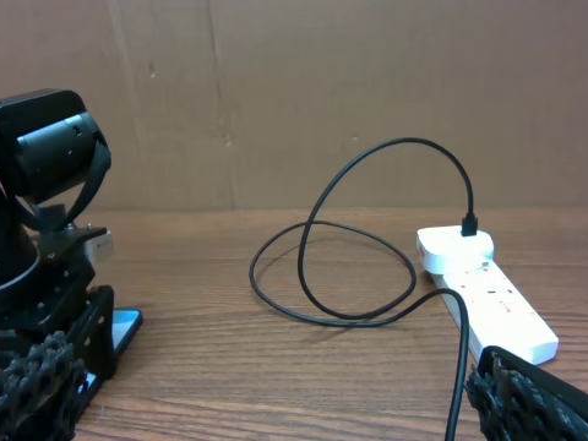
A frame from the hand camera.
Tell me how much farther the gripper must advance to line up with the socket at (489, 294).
About 232 millimetres, forward only.
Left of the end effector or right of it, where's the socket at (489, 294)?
Should be right.
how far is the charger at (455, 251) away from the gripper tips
Around 339 millimetres to the charger at (455, 251).
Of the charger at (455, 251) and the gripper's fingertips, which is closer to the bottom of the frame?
The gripper's fingertips are nearer the bottom of the frame than the charger at (455, 251).
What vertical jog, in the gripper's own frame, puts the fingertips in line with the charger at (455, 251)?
It's 120 millimetres down.
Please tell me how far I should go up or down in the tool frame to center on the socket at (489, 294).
You'd move 144 millimetres down.
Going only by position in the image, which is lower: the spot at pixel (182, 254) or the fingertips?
In the image, the fingertips appear lower than the spot at pixel (182, 254).
